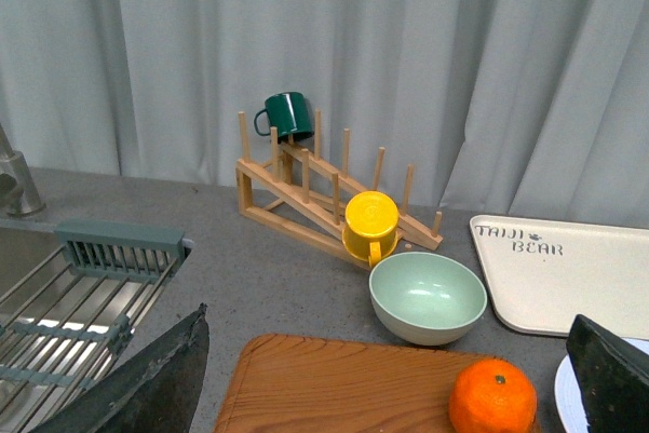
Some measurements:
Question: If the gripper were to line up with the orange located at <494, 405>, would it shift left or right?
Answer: right

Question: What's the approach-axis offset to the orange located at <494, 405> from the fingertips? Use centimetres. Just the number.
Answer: 16.5

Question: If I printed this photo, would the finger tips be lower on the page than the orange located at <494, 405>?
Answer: no

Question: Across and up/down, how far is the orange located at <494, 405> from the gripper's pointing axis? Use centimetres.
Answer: right: 11.4, down: 22.5

